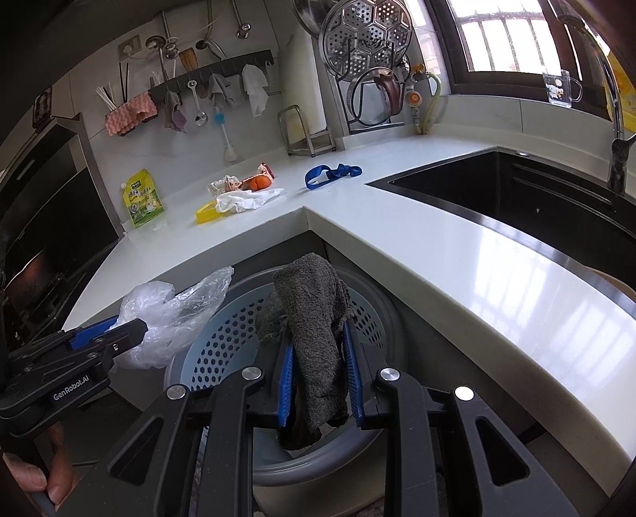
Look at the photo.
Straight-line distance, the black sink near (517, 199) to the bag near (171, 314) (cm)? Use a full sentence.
The straight-line distance between the black sink near (517, 199) and the bag near (171, 314) is 64.9 centimeters.
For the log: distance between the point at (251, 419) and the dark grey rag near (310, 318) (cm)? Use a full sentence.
The dark grey rag near (310, 318) lies at a distance from the point at (251, 419) of about 5.1 centimeters.
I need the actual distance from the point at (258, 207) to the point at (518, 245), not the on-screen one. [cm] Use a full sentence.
The direct distance between the point at (258, 207) and the point at (518, 245) works out to 34.3 centimeters.
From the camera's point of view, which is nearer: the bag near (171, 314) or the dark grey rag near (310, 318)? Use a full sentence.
Of the bag near (171, 314) and the dark grey rag near (310, 318), the lower depth value goes to the dark grey rag.
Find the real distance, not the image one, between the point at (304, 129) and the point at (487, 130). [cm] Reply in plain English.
Straight-line distance, the point at (304, 129) to the point at (487, 130): 52.2 centimeters.
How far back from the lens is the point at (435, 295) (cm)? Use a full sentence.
The point at (435, 295) is at a depth of 14.5 centimeters.
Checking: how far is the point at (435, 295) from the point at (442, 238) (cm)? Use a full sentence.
Taking depth into account, the point at (435, 295) and the point at (442, 238) are 6.4 centimeters apart.
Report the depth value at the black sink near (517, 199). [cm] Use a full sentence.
The camera sees the black sink near (517, 199) at a depth of 40.8 centimeters.
